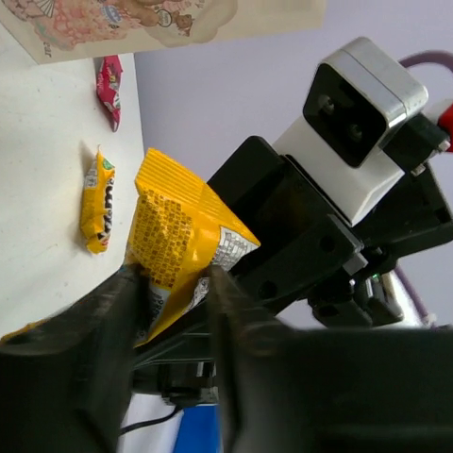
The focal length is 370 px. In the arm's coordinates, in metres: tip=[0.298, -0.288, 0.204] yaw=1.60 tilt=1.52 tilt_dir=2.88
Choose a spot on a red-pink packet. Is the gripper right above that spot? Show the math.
Red-pink packet: pixel (110, 83)
Going straight down, the gripper lands: left of the picture
Gap right in the picture ~ 0.226 m
Gap up in the picture ~ 0.341 m
Picture right, in the arm's axes = (cos(yaw), sin(yaw)) = (cos(1.60), sin(1.60)) = (-0.029, 1.000)
Picture up, in the arm's axes = (-sin(yaw), cos(yaw)) = (-1.000, -0.029)
Move = gap right * picture right + gap up * picture up = 0.226 * (-0.029, 1.000) + 0.341 * (-1.000, -0.029) = (-0.348, 0.216) m
Target = tip + move = (0.298, -0.288) + (-0.348, 0.216) = (-0.050, -0.072) m
Length of the move = sqrt((-0.348)**2 + 0.216**2) = 0.410 m
Lined up (within 0.02 m)? 0.410 >= 0.02, so no
